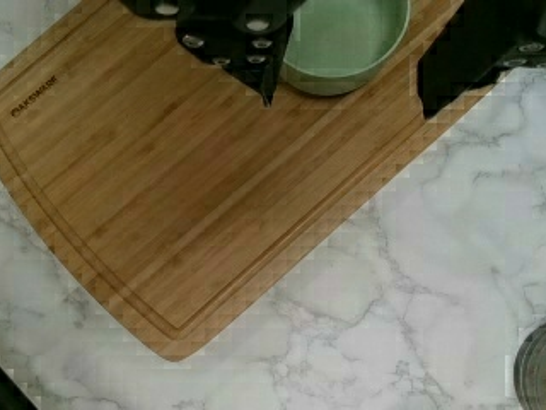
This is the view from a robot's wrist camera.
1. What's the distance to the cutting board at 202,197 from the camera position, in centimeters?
43.0
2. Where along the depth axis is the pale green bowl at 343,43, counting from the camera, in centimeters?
44.5
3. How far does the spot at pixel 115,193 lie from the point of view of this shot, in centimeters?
43.0
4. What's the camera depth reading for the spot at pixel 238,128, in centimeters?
43.9
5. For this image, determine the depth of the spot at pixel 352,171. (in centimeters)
43.6
